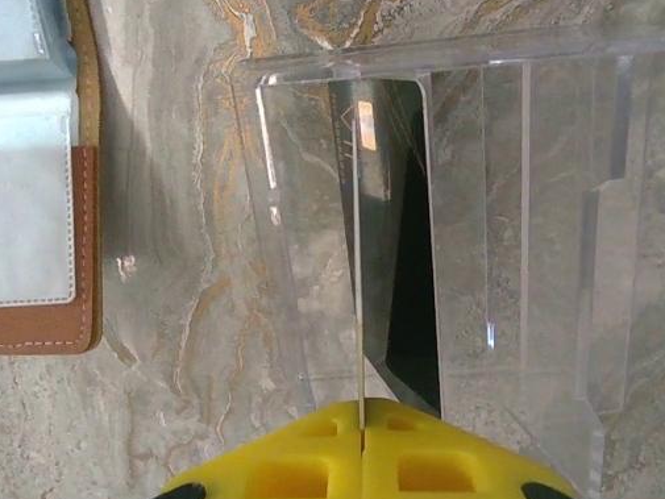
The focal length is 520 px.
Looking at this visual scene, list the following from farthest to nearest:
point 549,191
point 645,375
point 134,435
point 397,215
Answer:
1. point 134,435
2. point 645,375
3. point 549,191
4. point 397,215

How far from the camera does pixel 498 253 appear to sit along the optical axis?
0.16 metres

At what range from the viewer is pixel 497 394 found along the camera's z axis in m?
0.17

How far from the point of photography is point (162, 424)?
0.648ft

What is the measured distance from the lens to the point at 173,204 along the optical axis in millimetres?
162

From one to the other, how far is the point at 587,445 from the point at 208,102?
6.75 inches

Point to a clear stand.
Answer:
[523, 237]

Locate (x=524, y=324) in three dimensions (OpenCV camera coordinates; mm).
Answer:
(62, 24, 164)

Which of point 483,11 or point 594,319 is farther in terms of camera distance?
point 594,319

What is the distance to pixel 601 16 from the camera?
5.02 inches

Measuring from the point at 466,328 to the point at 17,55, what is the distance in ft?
0.49

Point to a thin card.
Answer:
(360, 303)

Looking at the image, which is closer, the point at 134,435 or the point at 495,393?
the point at 495,393

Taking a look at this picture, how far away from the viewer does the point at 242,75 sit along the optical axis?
144mm

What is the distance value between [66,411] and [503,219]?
0.570ft

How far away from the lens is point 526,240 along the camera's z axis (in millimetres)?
153

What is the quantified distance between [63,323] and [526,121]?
0.456 feet

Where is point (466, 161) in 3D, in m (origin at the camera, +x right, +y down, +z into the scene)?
(0.039, -0.026, 0.146)

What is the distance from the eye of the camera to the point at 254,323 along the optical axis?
17.5 centimetres

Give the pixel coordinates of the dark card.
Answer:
(410,290)
